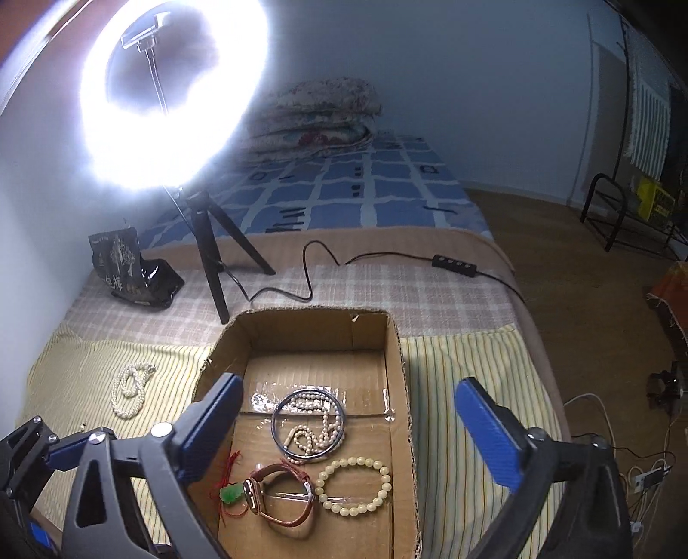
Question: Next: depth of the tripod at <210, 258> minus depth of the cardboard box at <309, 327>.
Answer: From the viewpoint, the tripod at <210, 258> is farther than the cardboard box at <309, 327> by approximately 5 centimeters.

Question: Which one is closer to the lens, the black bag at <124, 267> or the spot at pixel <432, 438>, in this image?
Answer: Checking the black bag at <124, 267> against the spot at pixel <432, 438>, the one with less depth is the spot at pixel <432, 438>.

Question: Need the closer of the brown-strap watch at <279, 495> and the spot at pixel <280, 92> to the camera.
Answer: Of the brown-strap watch at <279, 495> and the spot at pixel <280, 92>, the shallower in depth is the brown-strap watch at <279, 495>.

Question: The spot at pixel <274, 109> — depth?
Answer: The distance from the camera to the spot at pixel <274, 109> is 76 centimeters.

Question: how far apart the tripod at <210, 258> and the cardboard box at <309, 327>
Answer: A string stretched from the tripod at <210, 258> to the cardboard box at <309, 327> would measure 17 centimeters.

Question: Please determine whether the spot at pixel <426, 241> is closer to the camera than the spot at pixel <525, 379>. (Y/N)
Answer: N

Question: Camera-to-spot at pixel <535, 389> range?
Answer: From the viewpoint of this photo, the spot at pixel <535, 389> is 22 centimeters away.

